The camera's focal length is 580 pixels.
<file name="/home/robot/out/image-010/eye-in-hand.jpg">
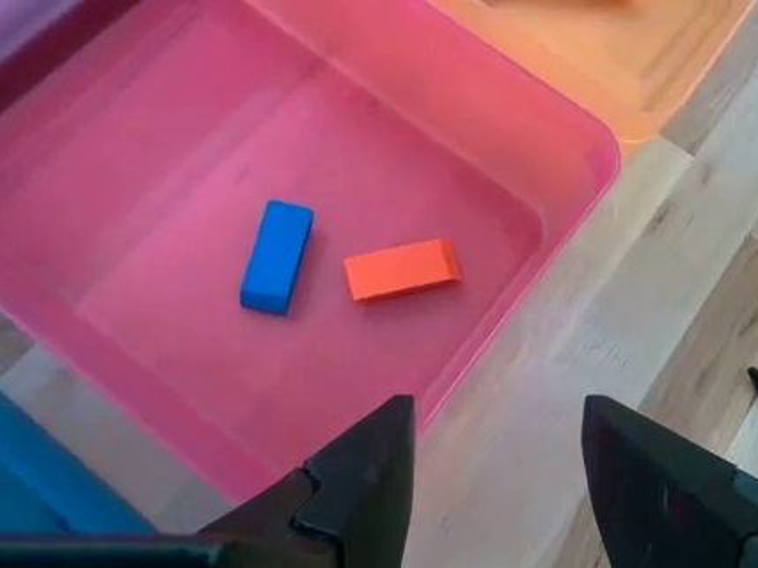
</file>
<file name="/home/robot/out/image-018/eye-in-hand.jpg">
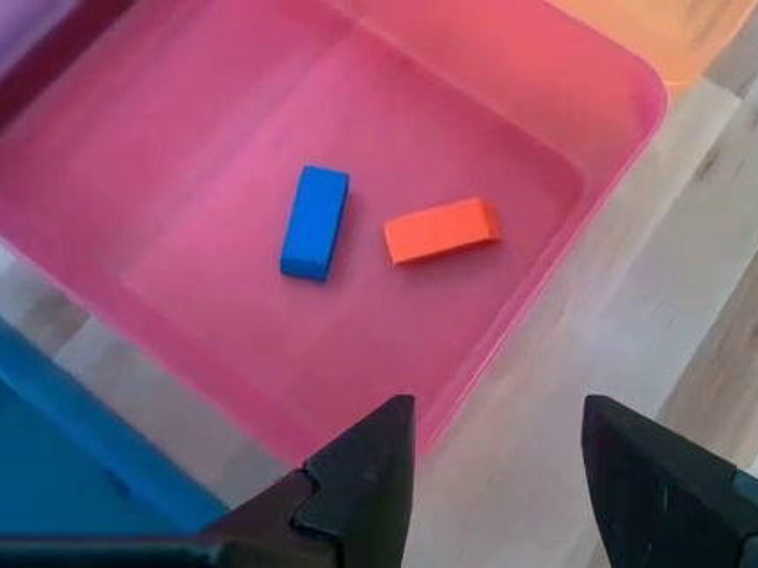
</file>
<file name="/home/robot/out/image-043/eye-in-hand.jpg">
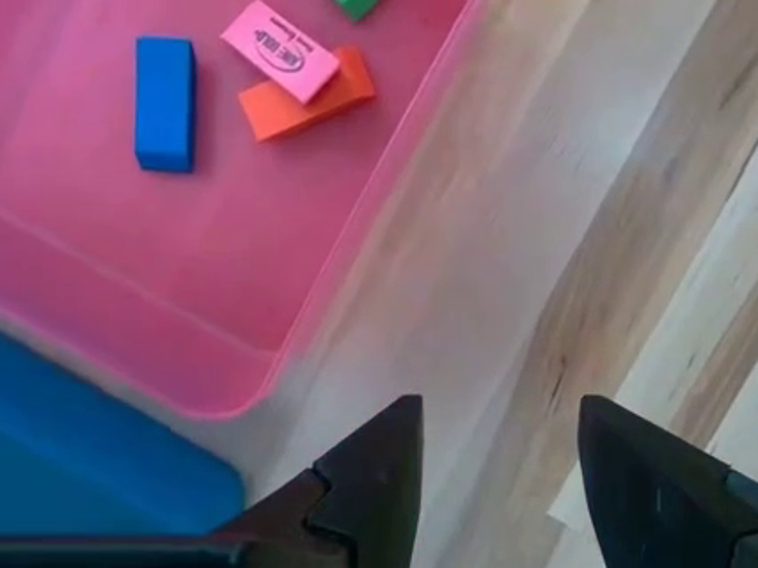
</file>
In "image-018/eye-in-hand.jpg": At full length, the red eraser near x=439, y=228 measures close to 4.9 cm.
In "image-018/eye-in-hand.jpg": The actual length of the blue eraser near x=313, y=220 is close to 4.9 cm.
